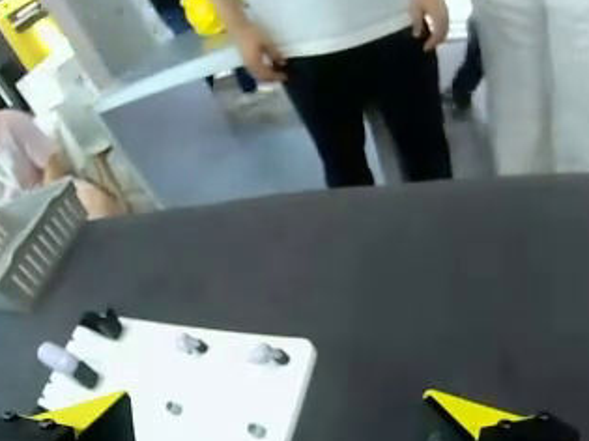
Q: Which is closer to where the photo was taken from, the grey box near (x=21, y=241) or the spot at (x=574, y=238)?
A: The spot at (x=574, y=238).
Q: does the camera sit more than 20 cm from the board near (x=210, y=423)
Yes or no?
A: Yes.
Q: Which sits further from the lens, the spot at (x=296, y=335) or the spot at (x=301, y=30)?
A: The spot at (x=301, y=30).
Q: Measure the grey box near (x=21, y=241) to the board near (x=210, y=423), straight line. I need it in centimeters.
A: 42.9 cm.
Q: More than 40 cm between the camera and the spot at (x=100, y=281)? Yes or no?
A: Yes.
Q: Measure the straight-line distance from the spot at (x=301, y=30) to the spot at (x=296, y=335). I need it in centimeters.
A: 64.1 cm.
